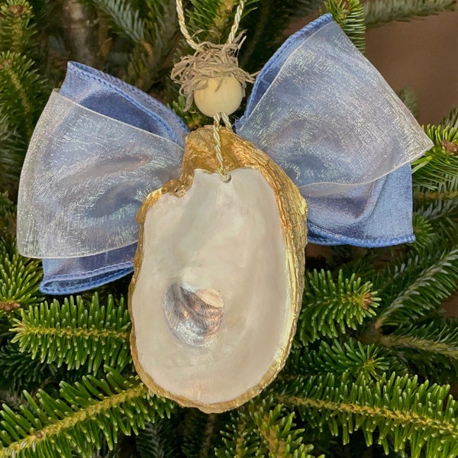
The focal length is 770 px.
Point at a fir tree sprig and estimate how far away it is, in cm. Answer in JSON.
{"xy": [76, 333], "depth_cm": 26.9}
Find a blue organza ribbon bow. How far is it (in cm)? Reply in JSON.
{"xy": [149, 143], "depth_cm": 27.0}
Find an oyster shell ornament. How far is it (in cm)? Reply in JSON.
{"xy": [212, 217], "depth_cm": 25.7}
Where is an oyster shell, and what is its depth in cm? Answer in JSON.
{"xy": [218, 275], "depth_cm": 26.4}
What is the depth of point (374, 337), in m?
0.317
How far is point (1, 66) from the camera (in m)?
0.279
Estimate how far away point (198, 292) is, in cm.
26.6
